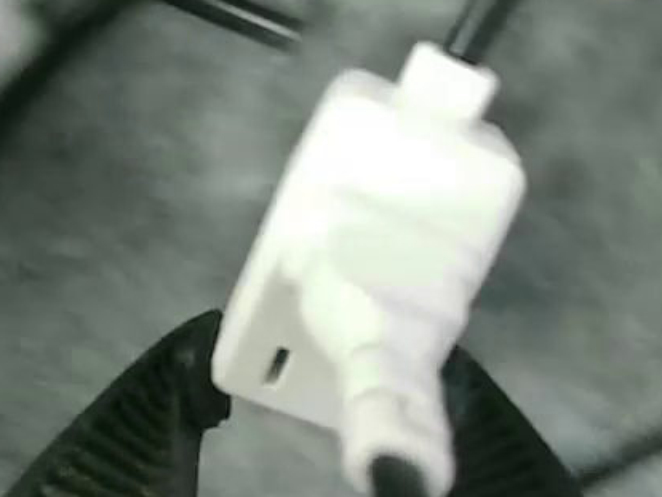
Judge whether the outlet block seen at (392, 203) lies more than 4.6 centimeters away from the camera. Answer in JSON.
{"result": true}
Compared to the spot at (290, 302), how much farther from the lens is the spot at (143, 224)? [cm] Answer in JSON.
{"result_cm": 2.4}
Work out how far the spot at (191, 261) is from the camera's viewpoint. [cm] Answer in JSON.
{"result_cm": 12.1}
Checking: how far is the spot at (280, 56) from my camera right now? [cm] Answer in JSON.
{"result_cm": 10.9}
Find the distance between the spot at (325, 61) and the camera. [cm] Answer in JSON.
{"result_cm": 10.9}
Estimate how far from the lens the spot at (645, 317) is. [cm] Answer in JSON.
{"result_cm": 11.8}
Could you estimate how far the spot at (91, 117) is from the camera? [cm] Answer in JSON.
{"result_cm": 11.5}
